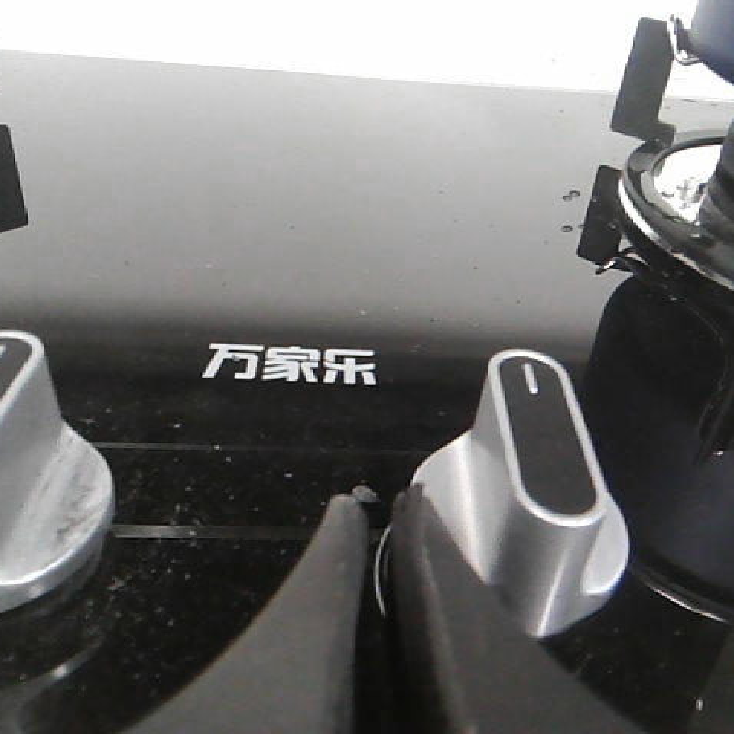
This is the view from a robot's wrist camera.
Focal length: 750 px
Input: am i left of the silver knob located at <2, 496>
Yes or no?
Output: No.
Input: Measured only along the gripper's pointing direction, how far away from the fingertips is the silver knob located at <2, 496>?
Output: About 10 millimeters.
